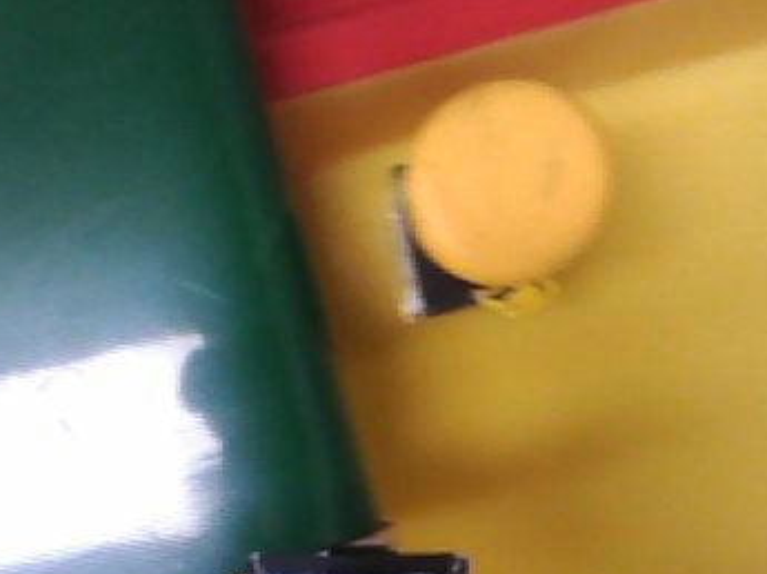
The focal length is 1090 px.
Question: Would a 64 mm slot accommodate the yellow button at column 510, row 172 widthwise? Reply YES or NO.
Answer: YES.

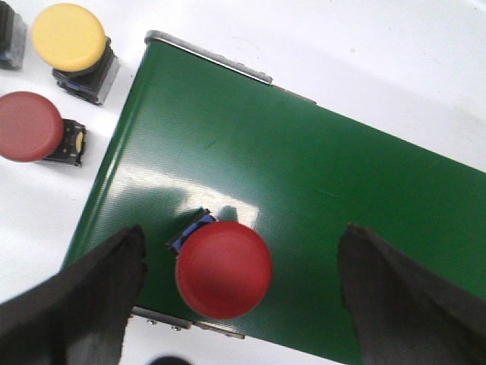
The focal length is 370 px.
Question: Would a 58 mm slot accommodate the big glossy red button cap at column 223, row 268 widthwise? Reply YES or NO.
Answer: YES.

